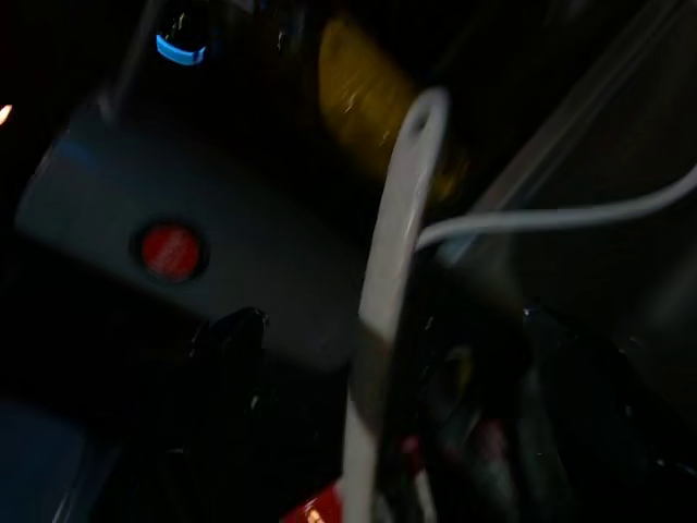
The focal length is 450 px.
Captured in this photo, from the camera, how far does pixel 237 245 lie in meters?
0.28

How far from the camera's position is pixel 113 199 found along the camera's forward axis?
254 mm

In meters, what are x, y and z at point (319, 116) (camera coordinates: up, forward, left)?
(0.116, 0.355, 0.027)

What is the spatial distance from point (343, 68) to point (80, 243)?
8.64 inches

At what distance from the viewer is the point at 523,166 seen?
351 mm

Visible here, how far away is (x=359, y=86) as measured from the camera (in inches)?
13.42

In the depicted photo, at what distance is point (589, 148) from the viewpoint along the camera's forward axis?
0.35 metres

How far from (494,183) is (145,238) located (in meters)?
0.26

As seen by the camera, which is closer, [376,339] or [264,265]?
[376,339]

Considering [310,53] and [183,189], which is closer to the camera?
[183,189]

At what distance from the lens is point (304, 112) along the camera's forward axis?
353 millimetres

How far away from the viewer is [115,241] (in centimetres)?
26.6

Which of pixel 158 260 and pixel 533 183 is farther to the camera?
pixel 533 183

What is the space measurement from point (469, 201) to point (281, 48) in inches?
7.36

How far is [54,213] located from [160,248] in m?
0.06

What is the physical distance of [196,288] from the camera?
11.34 inches

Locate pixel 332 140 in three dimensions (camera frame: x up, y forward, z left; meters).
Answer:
(0.100, 0.367, 0.017)

